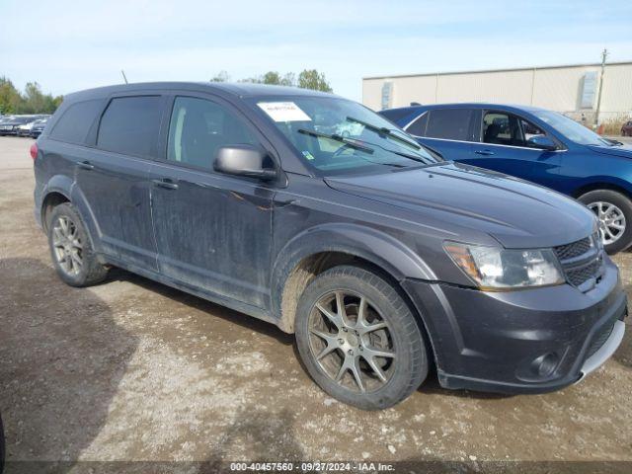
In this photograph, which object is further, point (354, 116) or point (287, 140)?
point (354, 116)

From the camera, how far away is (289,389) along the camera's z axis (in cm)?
294

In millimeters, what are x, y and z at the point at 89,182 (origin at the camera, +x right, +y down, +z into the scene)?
(-1850, -447, 4078)

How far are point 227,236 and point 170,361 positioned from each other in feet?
2.98

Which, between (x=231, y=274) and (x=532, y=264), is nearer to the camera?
(x=532, y=264)

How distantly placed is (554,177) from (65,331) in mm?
5156

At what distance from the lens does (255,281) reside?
3086 mm

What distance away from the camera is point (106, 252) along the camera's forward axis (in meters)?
4.09

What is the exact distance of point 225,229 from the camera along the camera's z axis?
314cm

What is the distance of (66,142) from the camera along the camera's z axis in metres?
4.41

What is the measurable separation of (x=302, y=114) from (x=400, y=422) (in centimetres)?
199

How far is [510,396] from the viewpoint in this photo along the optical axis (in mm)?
2902

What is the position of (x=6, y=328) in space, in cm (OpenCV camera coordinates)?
(-233, 69, 376)

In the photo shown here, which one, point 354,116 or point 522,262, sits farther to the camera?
point 354,116

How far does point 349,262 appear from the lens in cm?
278

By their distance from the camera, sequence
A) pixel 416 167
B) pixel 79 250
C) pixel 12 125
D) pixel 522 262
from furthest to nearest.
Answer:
pixel 12 125 → pixel 79 250 → pixel 416 167 → pixel 522 262

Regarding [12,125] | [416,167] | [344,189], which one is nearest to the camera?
[344,189]

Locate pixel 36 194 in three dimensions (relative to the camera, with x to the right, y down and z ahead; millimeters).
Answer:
(-2671, -410, 4766)

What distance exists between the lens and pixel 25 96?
253ft

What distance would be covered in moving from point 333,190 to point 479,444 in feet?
4.92

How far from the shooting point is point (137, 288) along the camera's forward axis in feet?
14.9

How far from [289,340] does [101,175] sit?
198cm

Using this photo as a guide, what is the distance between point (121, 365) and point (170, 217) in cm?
102
